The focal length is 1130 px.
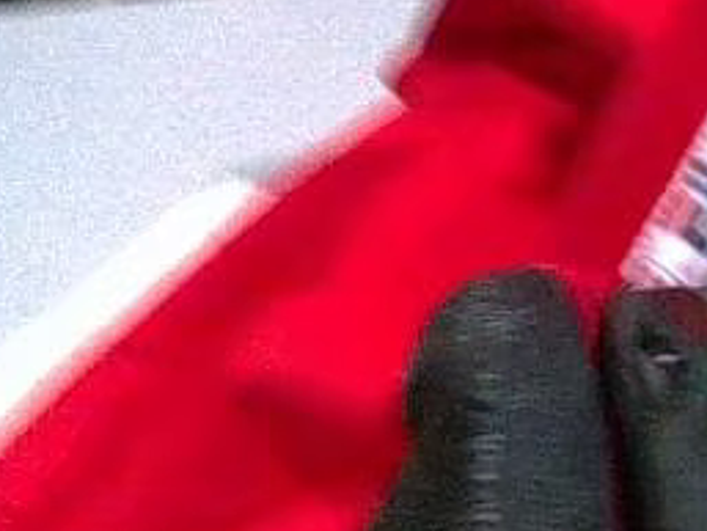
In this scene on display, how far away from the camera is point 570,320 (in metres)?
0.082

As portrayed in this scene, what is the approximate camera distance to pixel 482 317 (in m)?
0.082

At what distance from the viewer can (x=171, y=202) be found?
1.525 ft

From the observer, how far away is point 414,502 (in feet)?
0.217

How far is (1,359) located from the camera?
40.8 centimetres

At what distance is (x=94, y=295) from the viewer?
1.367 ft
